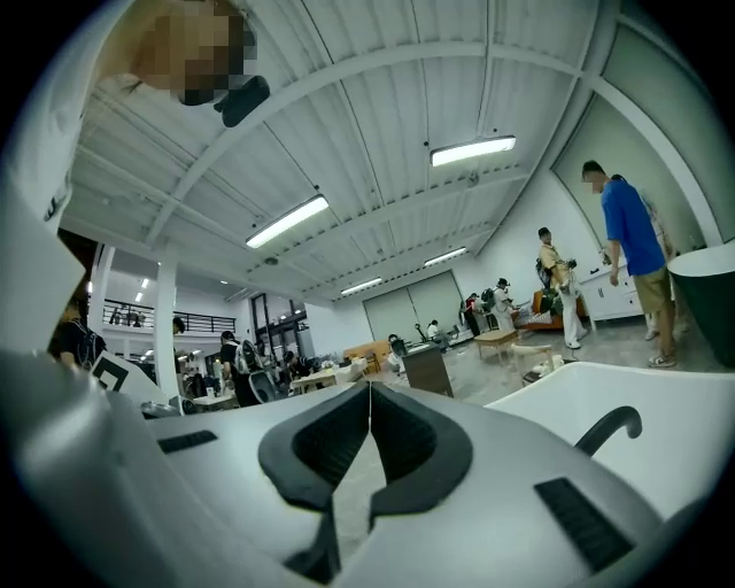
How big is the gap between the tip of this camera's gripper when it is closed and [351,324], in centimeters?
475.9

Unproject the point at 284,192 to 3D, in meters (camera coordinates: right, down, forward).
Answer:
(-1.034, -1.249, 1.776)

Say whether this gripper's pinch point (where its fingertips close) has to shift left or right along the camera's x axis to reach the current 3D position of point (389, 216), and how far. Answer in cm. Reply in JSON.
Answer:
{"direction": "right", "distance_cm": 30.7}

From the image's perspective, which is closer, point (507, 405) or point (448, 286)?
point (507, 405)

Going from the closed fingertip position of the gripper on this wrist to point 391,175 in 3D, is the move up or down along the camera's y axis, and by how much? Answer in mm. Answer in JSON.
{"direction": "up", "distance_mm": 1643}

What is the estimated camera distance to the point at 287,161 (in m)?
1.430

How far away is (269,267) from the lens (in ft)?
10.354

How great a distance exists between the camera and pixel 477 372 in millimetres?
2443

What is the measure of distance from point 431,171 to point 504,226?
2.856 metres

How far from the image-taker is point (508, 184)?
8.271 feet

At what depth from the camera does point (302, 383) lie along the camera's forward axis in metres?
2.345

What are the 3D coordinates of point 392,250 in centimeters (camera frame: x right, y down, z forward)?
(53.7, -110.9, 415.2)

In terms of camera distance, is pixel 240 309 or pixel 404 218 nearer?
pixel 404 218

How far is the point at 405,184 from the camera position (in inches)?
87.16

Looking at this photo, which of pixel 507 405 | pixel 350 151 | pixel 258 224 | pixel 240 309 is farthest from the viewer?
pixel 240 309

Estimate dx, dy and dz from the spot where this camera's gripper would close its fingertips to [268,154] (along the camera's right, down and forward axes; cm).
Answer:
(-100.1, -145.2, 117.1)

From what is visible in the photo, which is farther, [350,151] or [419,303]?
[419,303]

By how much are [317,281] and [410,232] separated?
8.718 feet

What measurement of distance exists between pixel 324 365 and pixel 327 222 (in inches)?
86.15

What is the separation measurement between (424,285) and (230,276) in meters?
4.619

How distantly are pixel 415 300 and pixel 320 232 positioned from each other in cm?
312.3

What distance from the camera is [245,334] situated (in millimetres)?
4785

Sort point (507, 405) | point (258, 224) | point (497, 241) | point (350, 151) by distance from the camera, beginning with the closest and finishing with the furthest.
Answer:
point (507, 405) → point (350, 151) → point (258, 224) → point (497, 241)

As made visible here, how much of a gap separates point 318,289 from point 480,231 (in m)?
4.589

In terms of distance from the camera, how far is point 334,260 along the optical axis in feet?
12.266

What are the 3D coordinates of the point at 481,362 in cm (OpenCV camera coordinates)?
(209.0, 124.4, 280.9)

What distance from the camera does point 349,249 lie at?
353.2cm
